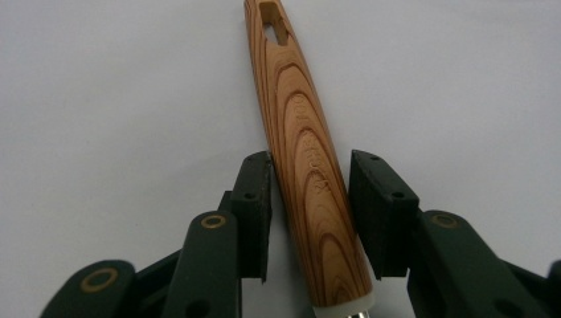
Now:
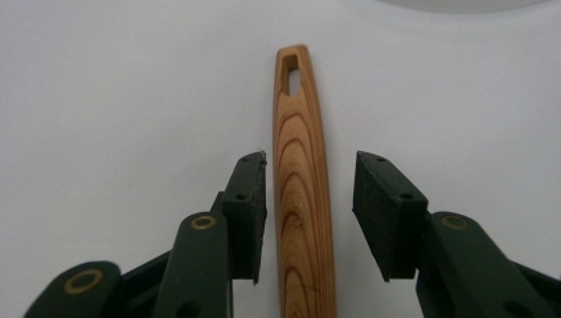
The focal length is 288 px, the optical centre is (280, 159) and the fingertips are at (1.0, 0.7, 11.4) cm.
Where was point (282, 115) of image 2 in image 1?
[274, 69]
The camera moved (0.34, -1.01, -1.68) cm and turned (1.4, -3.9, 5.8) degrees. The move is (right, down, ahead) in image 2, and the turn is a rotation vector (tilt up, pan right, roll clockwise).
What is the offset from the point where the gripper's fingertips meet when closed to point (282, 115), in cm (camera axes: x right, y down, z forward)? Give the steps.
Same point in image 1: (274, 69)
Lens distortion: small
Without the rotation = (274, 69) rotated by (-1.4, 3.9, -5.8) degrees = (285, 77)
Shift in y = 77 - 115 = -38 px
Pixels from centre = 77 - 159 = -82 px
Depth = (focal length · move down - pixels from centre · move ahead) / shift = (288 · (-1.01) - (-82) · (-1.68)) / (-38) = (-290.88 - 137.76) / (-38) = -428.64 / (-38) = 11.3 cm
Right of the camera = (x - centre x) · depth / focal length = (282 - 280) · 11.3 / 288 = 0.1 cm
Down from the camera = (y - centre y) · depth / focal length = (115 - 159) · 11.3 / 288 = -1.7 cm
From the fingertips = (right, down, depth) - fingertips = (0.1, -1.7, 11.3) - (1.0, 0.7, 11.4) = (-0.9, -2.4, -0.1) cm
Between the fingers? no
